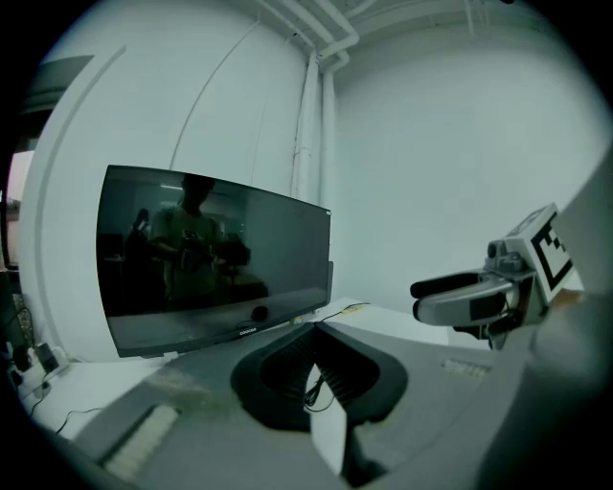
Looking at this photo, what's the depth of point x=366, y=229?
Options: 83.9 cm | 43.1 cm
83.9 cm
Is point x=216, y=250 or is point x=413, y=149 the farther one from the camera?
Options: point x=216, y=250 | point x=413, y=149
point x=413, y=149
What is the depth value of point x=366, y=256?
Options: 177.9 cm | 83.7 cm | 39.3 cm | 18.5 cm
83.7 cm
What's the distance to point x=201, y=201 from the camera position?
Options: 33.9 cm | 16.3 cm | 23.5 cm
23.5 cm
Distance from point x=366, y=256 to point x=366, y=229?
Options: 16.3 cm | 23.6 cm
16.3 cm
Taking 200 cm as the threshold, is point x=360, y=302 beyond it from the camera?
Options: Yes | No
No
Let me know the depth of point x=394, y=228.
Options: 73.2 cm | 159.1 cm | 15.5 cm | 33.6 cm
73.2 cm
